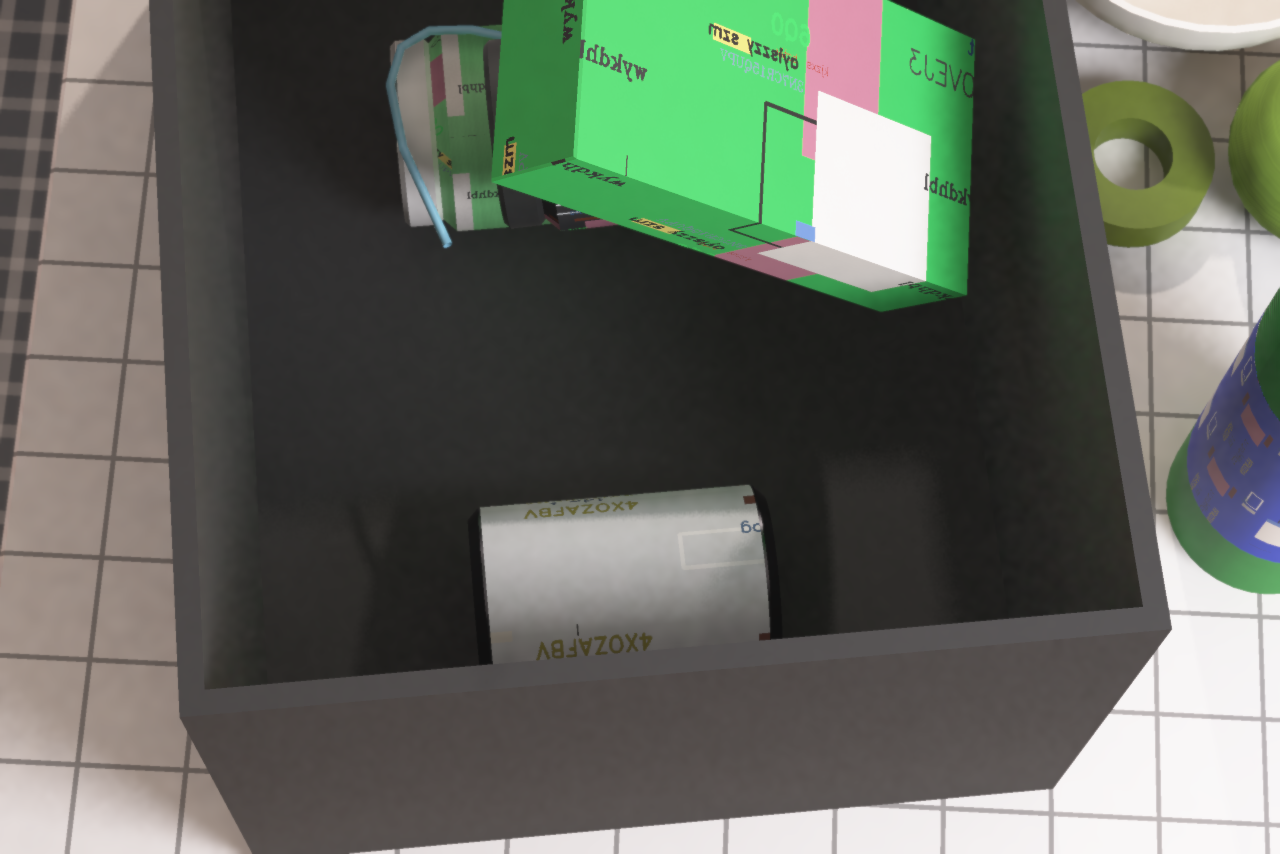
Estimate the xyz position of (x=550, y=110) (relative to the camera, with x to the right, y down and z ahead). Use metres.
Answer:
(-0.027, -0.095, 0.832)

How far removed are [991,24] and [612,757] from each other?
0.300 metres

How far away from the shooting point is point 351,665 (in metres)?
1.058

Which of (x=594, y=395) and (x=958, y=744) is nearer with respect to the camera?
(x=958, y=744)

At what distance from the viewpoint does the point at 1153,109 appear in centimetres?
112.9

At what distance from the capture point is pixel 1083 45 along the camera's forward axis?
116.0 centimetres

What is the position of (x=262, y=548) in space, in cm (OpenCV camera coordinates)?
(-14.6, 4.7, 107.3)

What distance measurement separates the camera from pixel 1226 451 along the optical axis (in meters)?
1.000

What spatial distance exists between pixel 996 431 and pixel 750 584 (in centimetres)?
13.0

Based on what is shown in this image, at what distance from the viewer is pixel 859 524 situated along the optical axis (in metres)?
1.082

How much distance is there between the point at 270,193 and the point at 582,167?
12.78 inches

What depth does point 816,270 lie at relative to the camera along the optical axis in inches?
36.33

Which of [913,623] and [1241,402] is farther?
[913,623]

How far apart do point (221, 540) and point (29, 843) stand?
0.185 metres

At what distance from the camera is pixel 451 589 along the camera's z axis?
1069 millimetres

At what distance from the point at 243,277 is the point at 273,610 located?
13.6 cm

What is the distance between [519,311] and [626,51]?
0.920ft

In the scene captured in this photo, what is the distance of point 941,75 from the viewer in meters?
0.947

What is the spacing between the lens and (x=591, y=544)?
1.000 m

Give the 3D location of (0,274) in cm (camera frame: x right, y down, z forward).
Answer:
(-43.9, -10.5, 191.0)
